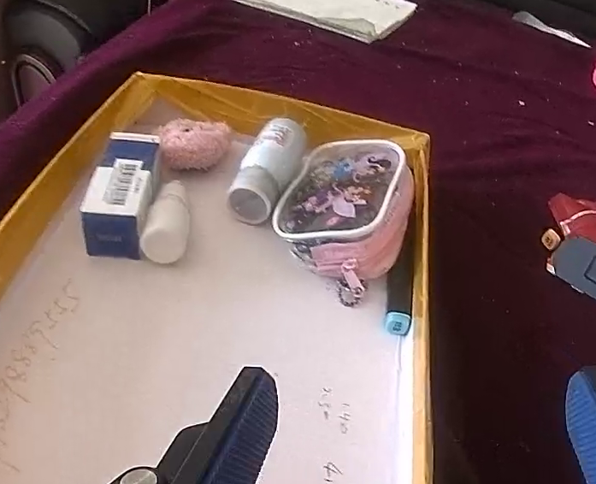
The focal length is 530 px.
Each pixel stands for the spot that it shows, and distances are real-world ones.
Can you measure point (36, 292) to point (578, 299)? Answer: 33.5 cm
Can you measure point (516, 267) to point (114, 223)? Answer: 25.4 cm
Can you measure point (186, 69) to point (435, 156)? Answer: 23.7 cm
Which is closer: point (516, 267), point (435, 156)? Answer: Point (516, 267)
